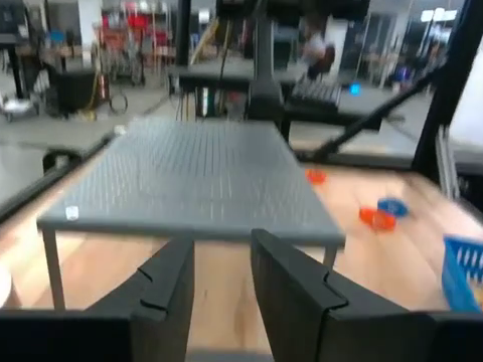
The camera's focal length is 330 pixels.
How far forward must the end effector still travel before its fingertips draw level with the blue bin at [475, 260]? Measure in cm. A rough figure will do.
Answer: around 21 centimetres
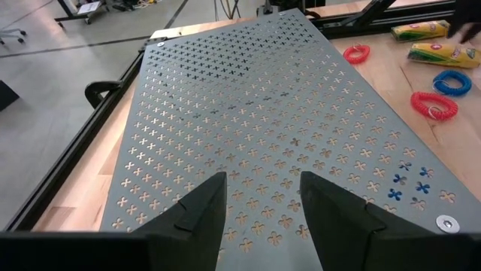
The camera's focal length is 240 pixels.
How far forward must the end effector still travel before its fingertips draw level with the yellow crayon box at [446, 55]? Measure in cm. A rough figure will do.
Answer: around 31 centimetres
